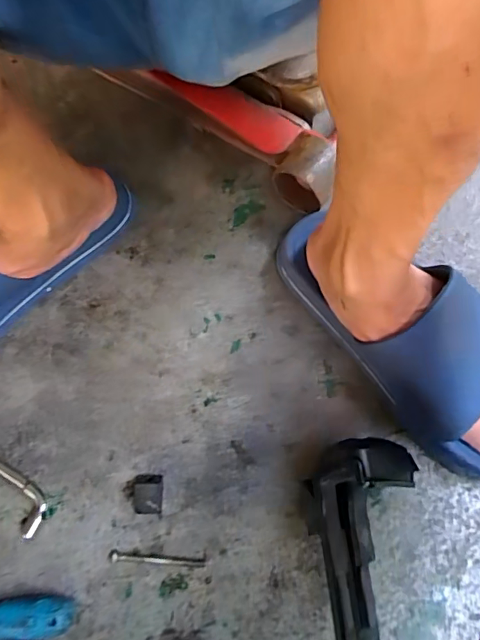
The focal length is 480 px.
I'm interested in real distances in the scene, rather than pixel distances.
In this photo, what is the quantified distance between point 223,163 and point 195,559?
1.284 ft

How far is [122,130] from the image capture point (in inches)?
22.01

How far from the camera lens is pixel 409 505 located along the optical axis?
1.302 ft

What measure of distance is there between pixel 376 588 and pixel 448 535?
7.1 cm

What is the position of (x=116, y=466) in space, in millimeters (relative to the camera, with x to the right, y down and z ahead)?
(-108, 129, 433)

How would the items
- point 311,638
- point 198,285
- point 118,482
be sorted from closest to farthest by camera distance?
point 311,638 < point 118,482 < point 198,285

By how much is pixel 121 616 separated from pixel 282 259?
1.078 feet

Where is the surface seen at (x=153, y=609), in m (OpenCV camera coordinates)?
(-0.067, 0.227, 0.390)

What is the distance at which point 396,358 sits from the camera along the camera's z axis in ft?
1.236

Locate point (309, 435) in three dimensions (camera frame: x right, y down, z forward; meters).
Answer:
(0.061, 0.101, 0.427)

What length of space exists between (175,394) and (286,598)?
188mm

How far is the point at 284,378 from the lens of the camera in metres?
0.448

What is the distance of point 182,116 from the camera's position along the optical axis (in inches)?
21.49

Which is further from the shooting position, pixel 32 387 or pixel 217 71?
pixel 32 387

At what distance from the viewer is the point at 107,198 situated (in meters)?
0.473

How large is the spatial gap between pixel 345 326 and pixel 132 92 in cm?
38.4

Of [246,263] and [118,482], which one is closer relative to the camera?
[118,482]

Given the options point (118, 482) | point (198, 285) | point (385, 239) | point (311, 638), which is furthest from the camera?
point (198, 285)

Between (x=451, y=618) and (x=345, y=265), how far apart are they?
0.278m

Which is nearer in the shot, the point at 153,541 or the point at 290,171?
the point at 153,541

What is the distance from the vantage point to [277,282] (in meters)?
0.477

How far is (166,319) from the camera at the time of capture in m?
0.476

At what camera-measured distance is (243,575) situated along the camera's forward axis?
0.392 m
